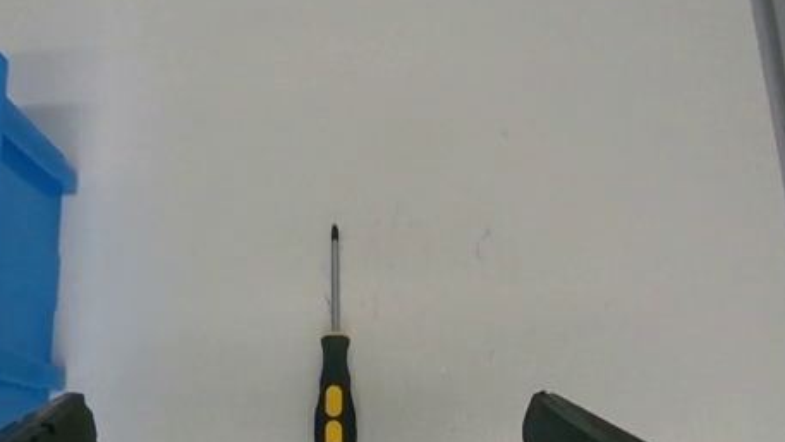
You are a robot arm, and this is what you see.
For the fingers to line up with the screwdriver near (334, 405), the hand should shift 12 mm right.
